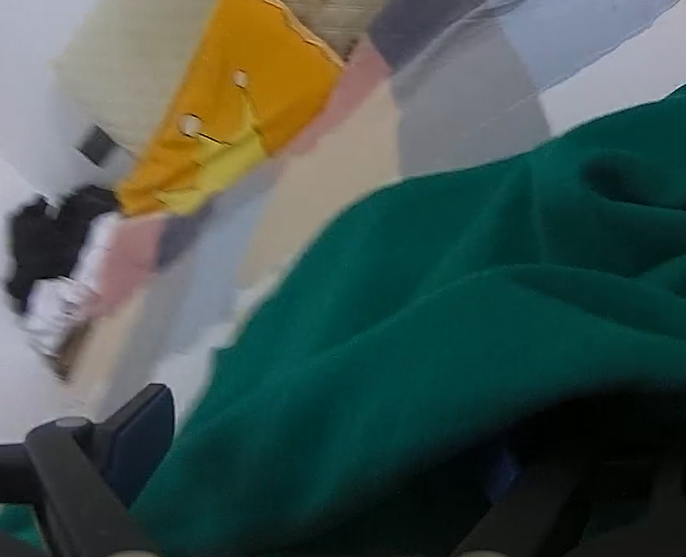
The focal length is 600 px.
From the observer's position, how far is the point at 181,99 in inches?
46.05

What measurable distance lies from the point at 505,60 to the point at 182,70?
0.874 meters

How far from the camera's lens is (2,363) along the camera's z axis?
1.392m

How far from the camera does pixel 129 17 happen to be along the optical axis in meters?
1.192

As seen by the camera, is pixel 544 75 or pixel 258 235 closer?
pixel 544 75

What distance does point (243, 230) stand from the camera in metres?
0.846

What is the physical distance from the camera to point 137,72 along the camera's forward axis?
1271 millimetres

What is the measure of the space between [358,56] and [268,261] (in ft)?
1.193

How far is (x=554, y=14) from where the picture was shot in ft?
1.902

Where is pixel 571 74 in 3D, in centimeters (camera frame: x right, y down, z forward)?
(20.7, -18.1, 48.6)

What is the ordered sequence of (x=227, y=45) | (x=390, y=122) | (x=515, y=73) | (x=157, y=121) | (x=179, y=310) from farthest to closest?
(x=157, y=121), (x=227, y=45), (x=179, y=310), (x=390, y=122), (x=515, y=73)

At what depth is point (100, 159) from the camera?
1577 mm

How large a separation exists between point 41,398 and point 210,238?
875 millimetres

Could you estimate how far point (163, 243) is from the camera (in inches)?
42.59

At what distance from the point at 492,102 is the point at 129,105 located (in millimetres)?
1052

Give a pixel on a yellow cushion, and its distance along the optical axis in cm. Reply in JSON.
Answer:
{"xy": [237, 109], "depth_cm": 108.3}

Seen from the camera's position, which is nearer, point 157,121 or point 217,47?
point 217,47

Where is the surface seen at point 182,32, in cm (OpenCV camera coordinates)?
(-34.7, -53.5, 118.8)
